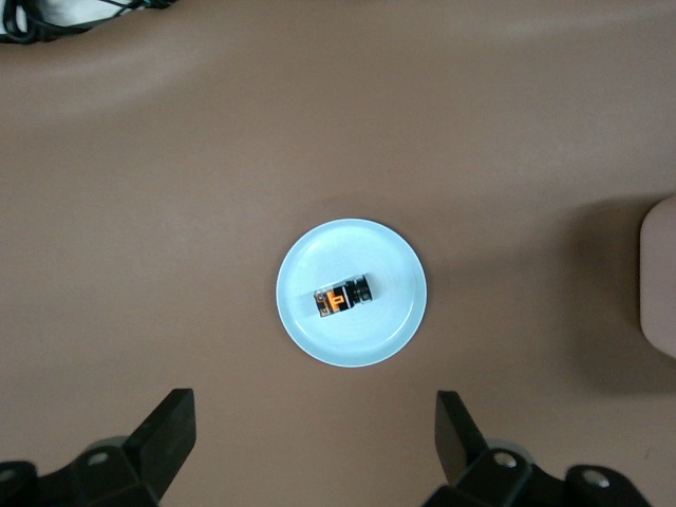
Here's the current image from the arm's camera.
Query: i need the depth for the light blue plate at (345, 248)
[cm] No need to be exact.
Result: 50 cm
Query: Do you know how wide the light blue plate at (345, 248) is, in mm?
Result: 183 mm
